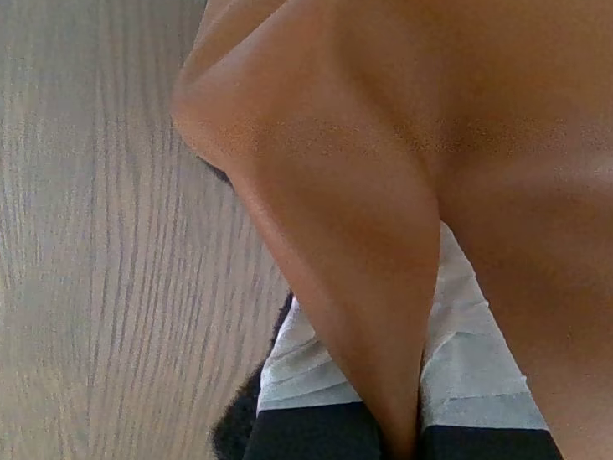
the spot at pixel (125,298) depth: 0.33 metres
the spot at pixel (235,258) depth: 0.34 metres
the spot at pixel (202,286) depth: 0.34 metres
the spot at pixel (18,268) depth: 0.31 metres
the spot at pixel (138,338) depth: 0.34 metres
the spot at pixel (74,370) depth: 0.34 metres
